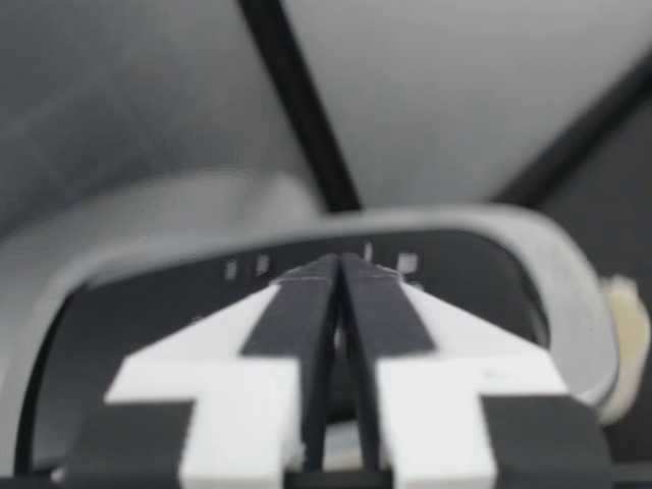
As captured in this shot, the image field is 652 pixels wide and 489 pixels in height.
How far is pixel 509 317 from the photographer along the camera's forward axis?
0.209 meters

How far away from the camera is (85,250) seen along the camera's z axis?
0.285m

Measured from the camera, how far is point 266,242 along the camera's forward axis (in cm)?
24.9

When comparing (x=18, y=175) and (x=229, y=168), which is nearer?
(x=18, y=175)

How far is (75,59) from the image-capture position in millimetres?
321

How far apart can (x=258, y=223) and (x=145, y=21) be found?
0.454ft

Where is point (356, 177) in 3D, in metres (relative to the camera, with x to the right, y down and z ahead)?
(0.007, -0.046, 0.476)

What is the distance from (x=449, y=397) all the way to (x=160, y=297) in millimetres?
196

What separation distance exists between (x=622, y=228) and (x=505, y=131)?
13.2cm

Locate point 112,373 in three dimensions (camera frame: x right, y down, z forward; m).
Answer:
(-0.080, 0.046, 0.223)

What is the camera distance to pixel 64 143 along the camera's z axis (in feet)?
1.095

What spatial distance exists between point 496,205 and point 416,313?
1.724 ft

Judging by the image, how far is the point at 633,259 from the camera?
21.36 inches

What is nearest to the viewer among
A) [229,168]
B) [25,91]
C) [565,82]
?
[25,91]

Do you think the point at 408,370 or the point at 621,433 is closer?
the point at 408,370

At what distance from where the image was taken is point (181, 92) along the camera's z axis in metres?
0.366

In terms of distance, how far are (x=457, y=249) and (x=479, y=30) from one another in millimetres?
305

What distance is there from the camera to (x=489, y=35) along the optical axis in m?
0.495

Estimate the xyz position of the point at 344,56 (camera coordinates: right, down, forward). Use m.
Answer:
(-0.001, -0.118, 0.416)

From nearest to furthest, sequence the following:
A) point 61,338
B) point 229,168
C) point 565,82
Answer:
point 61,338, point 229,168, point 565,82

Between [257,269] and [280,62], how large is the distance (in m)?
0.190

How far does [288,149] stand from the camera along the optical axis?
43.4 cm

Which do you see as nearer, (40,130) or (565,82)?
(40,130)
